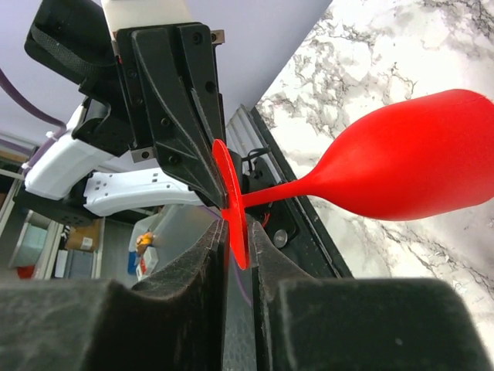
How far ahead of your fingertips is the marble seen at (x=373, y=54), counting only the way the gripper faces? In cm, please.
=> 37
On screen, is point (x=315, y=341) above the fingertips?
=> no
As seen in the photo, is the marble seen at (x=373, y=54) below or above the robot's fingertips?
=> above
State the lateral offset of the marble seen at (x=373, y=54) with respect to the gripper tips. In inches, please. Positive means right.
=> +8
